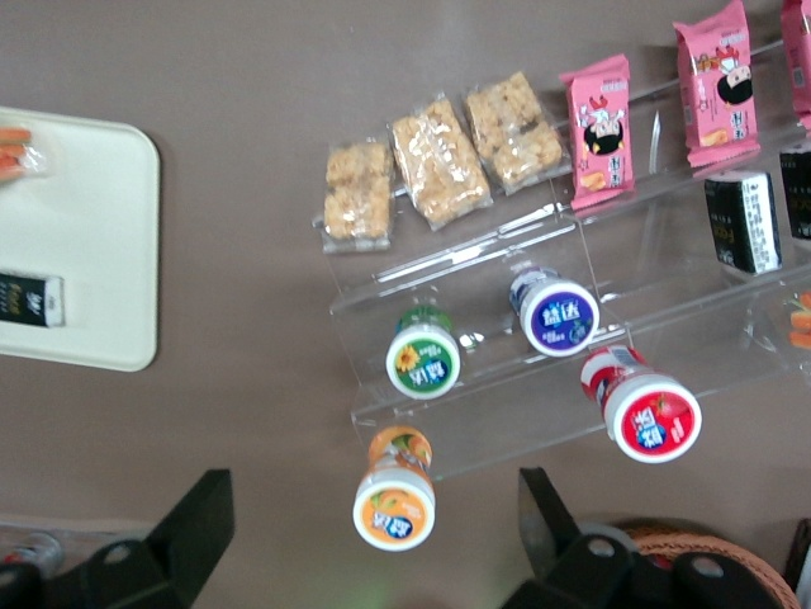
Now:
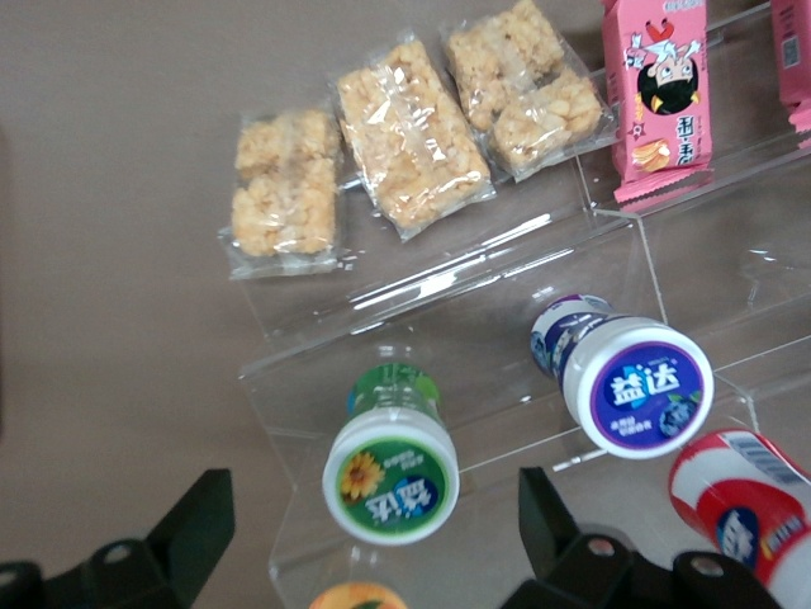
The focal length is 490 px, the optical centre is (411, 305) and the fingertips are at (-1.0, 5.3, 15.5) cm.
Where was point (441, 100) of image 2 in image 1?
[460, 141]
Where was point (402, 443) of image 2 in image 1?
[430, 341]
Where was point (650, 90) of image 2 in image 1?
[592, 140]
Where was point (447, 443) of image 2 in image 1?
[454, 344]
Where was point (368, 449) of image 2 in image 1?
[411, 344]
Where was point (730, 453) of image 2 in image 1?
[609, 355]
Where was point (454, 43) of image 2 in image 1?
[470, 101]
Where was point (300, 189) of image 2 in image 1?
[368, 196]
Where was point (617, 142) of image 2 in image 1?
[573, 171]
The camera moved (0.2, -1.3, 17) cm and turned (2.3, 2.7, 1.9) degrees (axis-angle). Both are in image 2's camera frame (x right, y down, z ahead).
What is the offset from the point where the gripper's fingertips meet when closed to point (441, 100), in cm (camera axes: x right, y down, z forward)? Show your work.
In image 1: (460, 141)
Lens distortion: small
With the camera's turn undone = (460, 141) rotated by (-2.3, -2.7, -1.9) degrees = (431, 162)
Disparity in y = 162 - 100 = 62 px
Pixels from centre = 162 - 305 = -143 px
Depth = (focal length * move down - pixels from centre * move ahead) / disparity = (490 * (-1.3) - (-143) * 17) / 62 = (-637 - (-2431)) / 62 = 1794 / 62 = 28.9 cm
Right of the camera = (x - centre x) * depth / focal length = (441 - 411) * 28.9 / 490 = 1.8 cm
Down from the camera = (y - centre y) * depth / focal length = (100 - 305) * 28.9 / 490 = -12.1 cm
Offset = (right, down, depth) - fingertips = (1.8, -12.1, 28.9) - (-1.0, 5.3, 15.5) = (2.8, -17.4, 13.4) cm
Would the fingertips close on that exact spot? no
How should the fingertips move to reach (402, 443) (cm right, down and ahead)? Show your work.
In image 1: (430, 341)
Lens distortion: small
With the camera's turn undone = (430, 341) rotated by (-2.3, -2.7, -1.9) degrees = (408, 361)
Disparity in y = 361 - 443 = -82 px
Pixels from centre = 361 - 305 = 56 px
Depth = (focal length * move down - pixels from centre * move ahead) / disparity = (490 * (-1.3) - 56 * 17) / (-82) = (-637 - 952) / (-82) = -1589 / (-82) = 19.4 cm
Right of the camera = (x - centre x) * depth / focal length = (402 - 411) * 19.4 / 490 = -0.4 cm
Down from the camera = (y - centre y) * depth / focal length = (443 - 305) * 19.4 / 490 = 5.5 cm
Offset = (right, down, depth) - fingertips = (-0.4, 5.5, 19.4) - (-1.0, 5.3, 15.5) = (0.6, 0.2, 3.9) cm
Would the fingertips close on that exact spot? no
